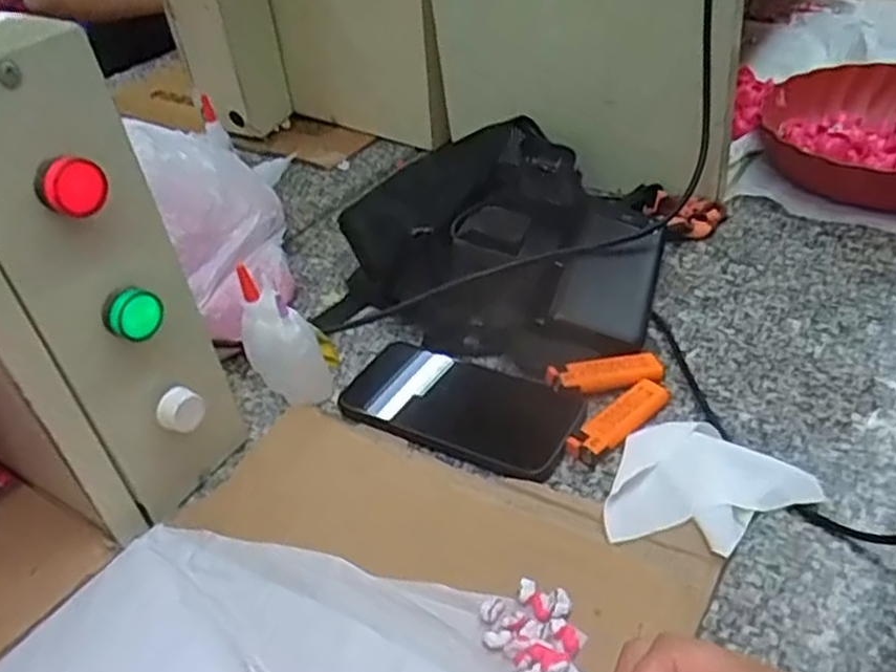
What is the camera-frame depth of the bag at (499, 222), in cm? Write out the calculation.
Edge pixels: (343, 235), (663, 237)
Real span across the view ≈ 27.2 cm
Span in pixels = √((663 − 343)² + (237 − 235)²) = 320 px
Focal length ≈ 770 px
Distance = focal length × real span ÷ span in pixels = 770 × 27.2 ÷ 320 = 65.5 cm
